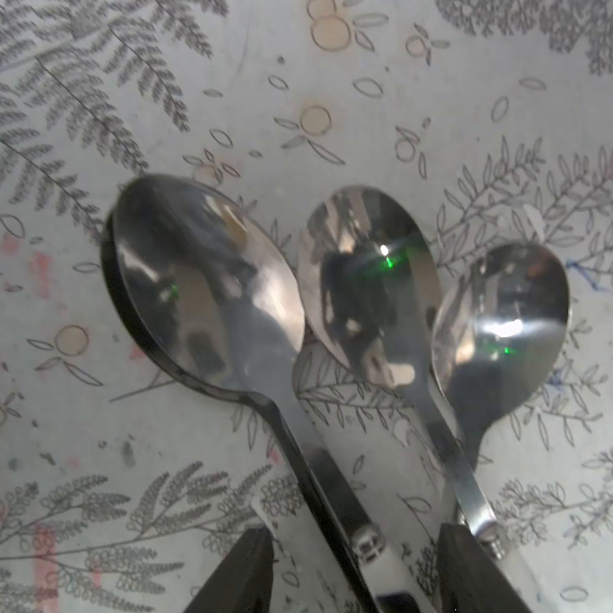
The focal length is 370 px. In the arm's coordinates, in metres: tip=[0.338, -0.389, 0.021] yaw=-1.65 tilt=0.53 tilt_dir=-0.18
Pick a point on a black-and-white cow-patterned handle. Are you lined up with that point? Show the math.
Black-and-white cow-patterned handle: pixel (407, 612)
Going straight down, the gripper lands at: (350, 541)
Gap right in the image ≈ 0.013 m
Gap up in the image ≈ -0.013 m
Image right, in the arm's axes = (cos(yaw), sin(yaw)) = (cos(-1.65), sin(-1.65)) = (-0.079, -0.997)
Image up, in the arm's axes = (-sin(yaw), cos(yaw)) = (0.997, -0.079)
Move = gap right × image right + gap up × image up = 0.013 × (-0.079, -0.997) + (-0.013) × (0.997, -0.079) = (-0.014, -0.012) m
New position = tip + move = (0.338, -0.389) + (-0.014, -0.012) = (0.324, -0.401) m
Distance to move = √((-0.014)² + (-0.012)²) = 0.018 m
Lined up (within 0.02 m)? 0.018 < 0.02, so yes
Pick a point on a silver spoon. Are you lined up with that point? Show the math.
Silver spoon: pixel (499, 333)
Going straight down, the gripper lands at: (350, 541)
Gap right in the image ≈ 0.037 m
Gap up in the image ≈ 0.050 m
Image right, in the arm's axes = (cos(yaw), sin(yaw)) = (cos(-1.65), sin(-1.65)) = (-0.079, -0.997)
Image up, in the arm's axes = (-sin(yaw), cos(yaw)) = (0.997, -0.079)
Move = gap right × image right + gap up × image up = 0.037 × (-0.079, -0.997) + 0.050 × (0.997, -0.079) = (0.047, -0.041) m
New position = tip + move = (0.338, -0.389) + (0.047, -0.041) = (0.385, -0.430) m
Distance to move = √(0.047² + (-0.041)²) = 0.062 m
Lined up (within 0.02 m)? 0.062 ≥ 0.02, so no
